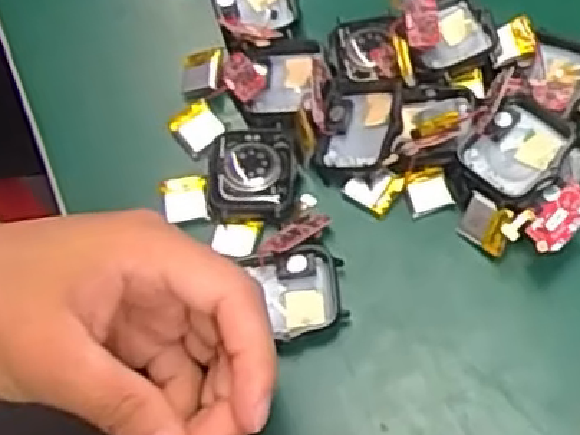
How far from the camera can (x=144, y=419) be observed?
29.6 centimetres

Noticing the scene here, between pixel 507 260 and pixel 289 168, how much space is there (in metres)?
0.10

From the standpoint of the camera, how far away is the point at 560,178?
1.129 feet

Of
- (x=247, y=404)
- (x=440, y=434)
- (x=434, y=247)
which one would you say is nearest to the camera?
(x=247, y=404)

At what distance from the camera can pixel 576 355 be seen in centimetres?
33.4

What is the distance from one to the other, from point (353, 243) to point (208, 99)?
0.318 feet

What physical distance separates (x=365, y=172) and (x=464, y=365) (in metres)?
0.09

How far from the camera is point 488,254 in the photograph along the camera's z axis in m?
0.35

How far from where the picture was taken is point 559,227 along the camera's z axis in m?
0.33

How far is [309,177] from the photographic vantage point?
0.38 meters

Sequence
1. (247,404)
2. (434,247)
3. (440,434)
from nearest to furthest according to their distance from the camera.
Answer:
1. (247,404)
2. (440,434)
3. (434,247)

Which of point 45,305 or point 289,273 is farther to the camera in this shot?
point 289,273

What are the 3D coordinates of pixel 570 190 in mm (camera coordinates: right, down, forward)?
(111, -11, 339)

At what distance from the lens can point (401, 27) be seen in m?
0.39

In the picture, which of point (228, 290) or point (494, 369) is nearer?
point (228, 290)

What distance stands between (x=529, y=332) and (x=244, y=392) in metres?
0.13

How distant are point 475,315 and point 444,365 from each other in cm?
2.4

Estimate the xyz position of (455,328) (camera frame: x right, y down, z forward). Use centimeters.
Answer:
(6.7, 4.5, 35.0)

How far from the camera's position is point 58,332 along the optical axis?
0.950 feet

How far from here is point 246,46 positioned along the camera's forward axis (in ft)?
1.34

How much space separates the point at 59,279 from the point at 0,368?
0.106ft

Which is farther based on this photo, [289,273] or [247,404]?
[289,273]

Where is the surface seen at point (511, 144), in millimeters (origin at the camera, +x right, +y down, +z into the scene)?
(92, -30, 357)
